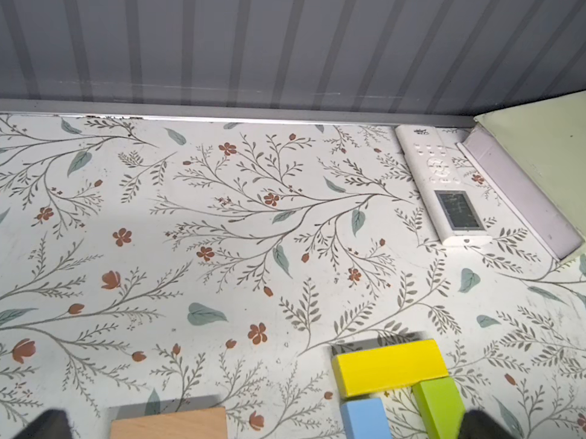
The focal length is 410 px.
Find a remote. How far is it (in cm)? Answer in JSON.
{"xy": [457, 224], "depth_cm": 41.7}
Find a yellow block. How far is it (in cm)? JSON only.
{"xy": [393, 367], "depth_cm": 32.0}
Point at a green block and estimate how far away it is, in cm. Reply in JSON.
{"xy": [437, 394], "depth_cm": 31.2}
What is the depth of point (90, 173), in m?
0.39
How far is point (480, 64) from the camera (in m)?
0.53
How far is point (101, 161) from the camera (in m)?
0.40
